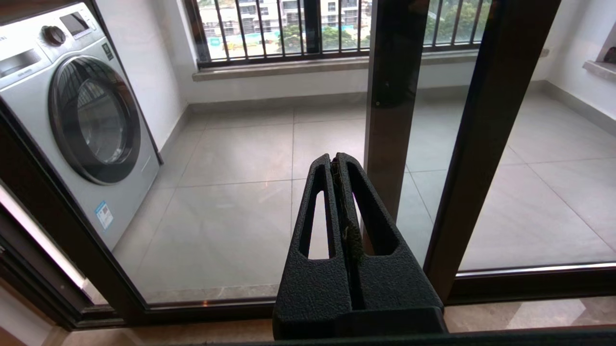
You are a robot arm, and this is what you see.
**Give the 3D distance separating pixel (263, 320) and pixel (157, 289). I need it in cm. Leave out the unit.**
43.8

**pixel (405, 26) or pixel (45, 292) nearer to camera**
pixel (405, 26)

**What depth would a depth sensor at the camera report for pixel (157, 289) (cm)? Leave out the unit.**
111.9

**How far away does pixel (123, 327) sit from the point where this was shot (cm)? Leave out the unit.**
102.0

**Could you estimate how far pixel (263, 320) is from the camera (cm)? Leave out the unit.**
96.7

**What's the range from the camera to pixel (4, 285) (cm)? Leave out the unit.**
80.7

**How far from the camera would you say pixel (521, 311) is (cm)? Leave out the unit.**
92.1

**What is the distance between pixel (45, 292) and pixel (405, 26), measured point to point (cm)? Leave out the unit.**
118.2

